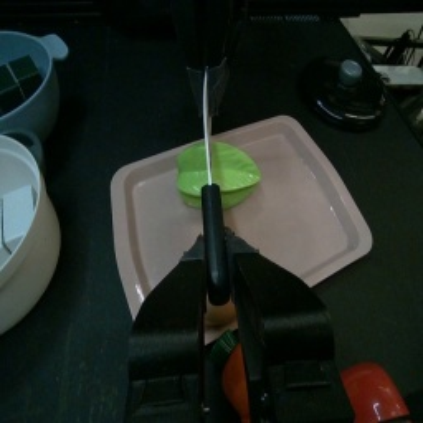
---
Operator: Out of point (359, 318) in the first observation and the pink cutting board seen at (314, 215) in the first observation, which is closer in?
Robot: point (359, 318) in the first observation
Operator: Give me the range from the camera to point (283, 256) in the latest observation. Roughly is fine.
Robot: about 236 millimetres
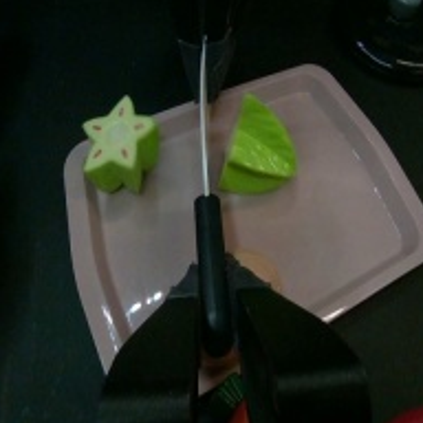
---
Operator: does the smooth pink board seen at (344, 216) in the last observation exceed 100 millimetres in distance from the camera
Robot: yes
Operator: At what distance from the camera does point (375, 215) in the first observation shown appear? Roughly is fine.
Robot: about 267 millimetres
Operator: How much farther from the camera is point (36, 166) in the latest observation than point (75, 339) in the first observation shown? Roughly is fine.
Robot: 49 millimetres
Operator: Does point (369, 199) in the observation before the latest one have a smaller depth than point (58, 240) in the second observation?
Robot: no
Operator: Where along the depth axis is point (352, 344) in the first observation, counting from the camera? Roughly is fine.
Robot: about 208 millimetres
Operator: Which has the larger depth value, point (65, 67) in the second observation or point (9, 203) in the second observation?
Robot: point (65, 67) in the second observation
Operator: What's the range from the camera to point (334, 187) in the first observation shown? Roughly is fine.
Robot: about 261 millimetres
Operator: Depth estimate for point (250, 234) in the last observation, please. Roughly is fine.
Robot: about 229 millimetres
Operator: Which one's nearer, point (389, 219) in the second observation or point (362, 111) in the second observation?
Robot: point (389, 219) in the second observation
